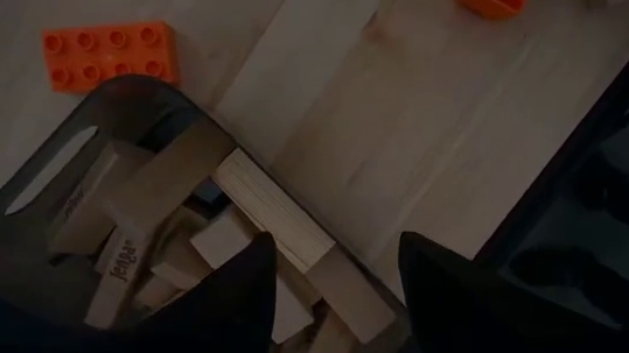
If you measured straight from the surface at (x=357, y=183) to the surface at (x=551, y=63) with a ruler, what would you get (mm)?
It's about 142 mm.
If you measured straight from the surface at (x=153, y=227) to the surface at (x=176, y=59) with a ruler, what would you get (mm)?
It's about 102 mm.
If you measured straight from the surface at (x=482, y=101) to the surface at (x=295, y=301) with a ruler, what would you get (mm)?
It's about 167 mm.
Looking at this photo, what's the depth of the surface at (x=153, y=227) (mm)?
The camera is 173 mm from the surface at (x=153, y=227).
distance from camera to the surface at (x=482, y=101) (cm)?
24.0 cm from the camera.
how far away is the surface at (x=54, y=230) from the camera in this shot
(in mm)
Looks like 193 mm.
